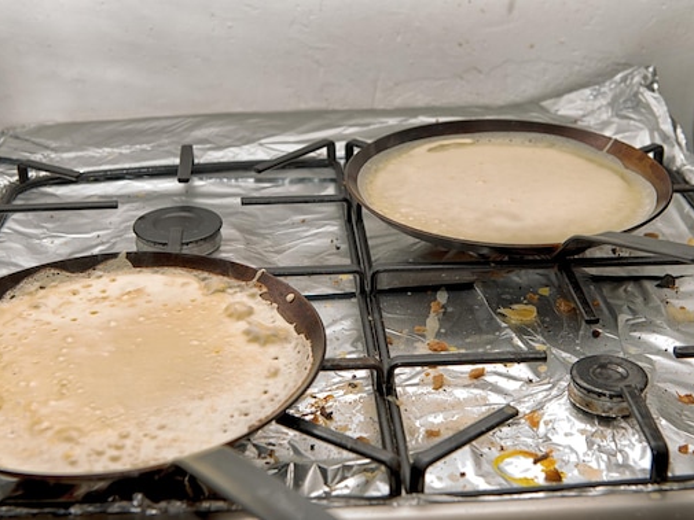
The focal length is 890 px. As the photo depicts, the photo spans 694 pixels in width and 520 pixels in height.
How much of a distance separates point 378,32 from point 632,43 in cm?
41

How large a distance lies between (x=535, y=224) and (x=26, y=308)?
1.89 feet

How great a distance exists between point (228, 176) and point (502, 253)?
1.60ft

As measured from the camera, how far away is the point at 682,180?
1.25 meters

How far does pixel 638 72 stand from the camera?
4.72 ft

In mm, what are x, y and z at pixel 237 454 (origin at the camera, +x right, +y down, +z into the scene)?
(-81, 144, 658)

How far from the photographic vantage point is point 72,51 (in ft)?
4.45

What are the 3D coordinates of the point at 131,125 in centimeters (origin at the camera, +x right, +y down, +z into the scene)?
(-34, -21, 139)

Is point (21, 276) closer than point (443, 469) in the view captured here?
No

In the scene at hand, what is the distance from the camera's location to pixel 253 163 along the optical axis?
1.29 meters

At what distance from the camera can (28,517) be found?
0.70 metres

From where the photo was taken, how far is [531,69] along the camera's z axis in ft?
4.75

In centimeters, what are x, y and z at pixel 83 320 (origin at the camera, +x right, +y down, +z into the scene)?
(-26, 6, 87)

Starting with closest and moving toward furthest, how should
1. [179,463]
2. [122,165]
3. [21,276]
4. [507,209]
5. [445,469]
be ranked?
[179,463] → [445,469] → [21,276] → [507,209] → [122,165]

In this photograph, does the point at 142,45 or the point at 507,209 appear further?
the point at 142,45

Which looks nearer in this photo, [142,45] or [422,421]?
[422,421]

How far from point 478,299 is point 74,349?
1.47ft

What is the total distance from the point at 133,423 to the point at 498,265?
0.46 m

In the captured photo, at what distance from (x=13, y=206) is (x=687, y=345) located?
0.82 m

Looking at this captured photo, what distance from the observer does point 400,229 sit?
991mm

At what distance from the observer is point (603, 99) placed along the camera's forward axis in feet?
4.71

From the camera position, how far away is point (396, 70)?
4.68 ft

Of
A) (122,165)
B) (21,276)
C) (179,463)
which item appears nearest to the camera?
(179,463)
